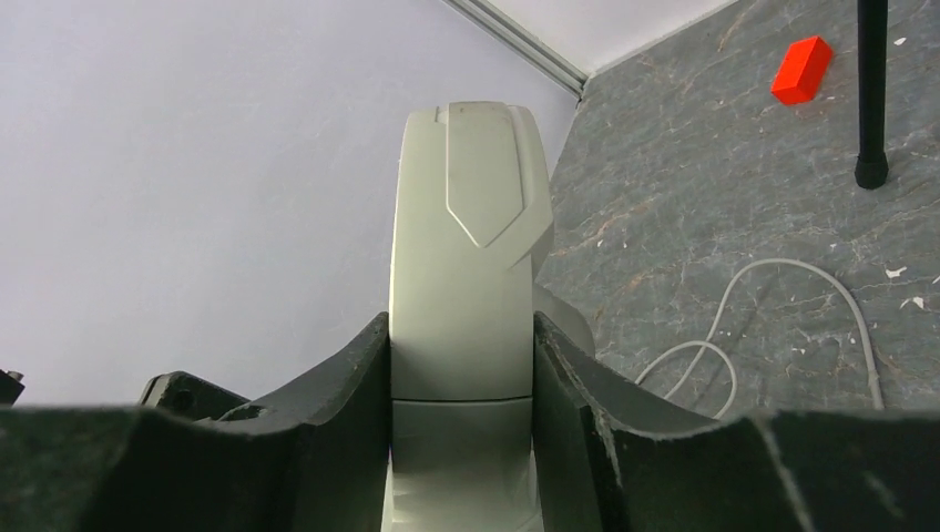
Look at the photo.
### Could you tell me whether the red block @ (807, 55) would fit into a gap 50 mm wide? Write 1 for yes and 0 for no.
1

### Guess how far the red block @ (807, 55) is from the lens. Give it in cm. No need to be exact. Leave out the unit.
42

